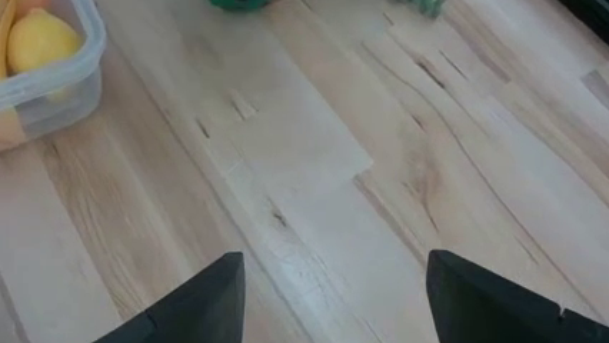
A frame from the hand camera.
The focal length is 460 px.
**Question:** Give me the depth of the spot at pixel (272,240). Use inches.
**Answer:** I'd say 10.5 inches.

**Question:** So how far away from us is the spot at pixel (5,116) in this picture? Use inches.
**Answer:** The spot at pixel (5,116) sits about 9.7 inches away.

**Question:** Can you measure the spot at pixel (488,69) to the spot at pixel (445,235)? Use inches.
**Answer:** Just about 5.5 inches.

